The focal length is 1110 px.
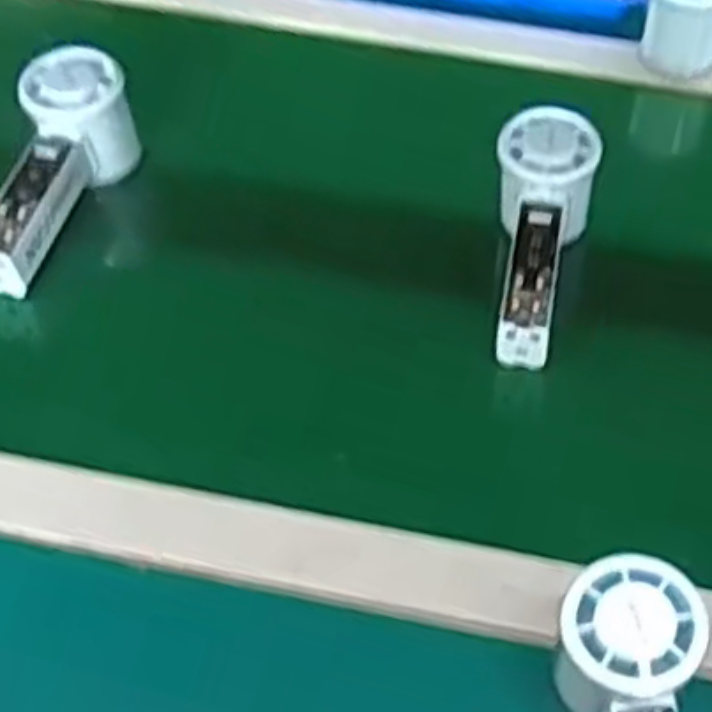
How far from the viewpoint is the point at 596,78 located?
2.652 feet

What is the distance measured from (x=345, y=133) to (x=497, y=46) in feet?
0.410

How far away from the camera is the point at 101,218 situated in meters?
0.749

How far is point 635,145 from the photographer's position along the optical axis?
820 mm

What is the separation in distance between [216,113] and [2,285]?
0.713ft

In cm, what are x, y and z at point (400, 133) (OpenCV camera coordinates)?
(3.5, -16.0, 83.2)

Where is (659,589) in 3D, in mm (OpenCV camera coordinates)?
(121, 93, 425)

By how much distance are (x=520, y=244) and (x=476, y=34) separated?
26.6cm

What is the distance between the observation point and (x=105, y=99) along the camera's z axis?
0.683m

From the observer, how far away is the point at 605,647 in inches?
16.23

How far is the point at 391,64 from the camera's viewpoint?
81.9cm

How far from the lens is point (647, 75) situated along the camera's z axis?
0.791 meters

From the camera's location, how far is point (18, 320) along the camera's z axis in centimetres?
67.1

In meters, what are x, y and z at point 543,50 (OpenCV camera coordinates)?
(0.137, -0.218, 0.812)

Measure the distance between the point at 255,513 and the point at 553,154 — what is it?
26.8 cm

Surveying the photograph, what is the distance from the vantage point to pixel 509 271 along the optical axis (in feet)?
1.964
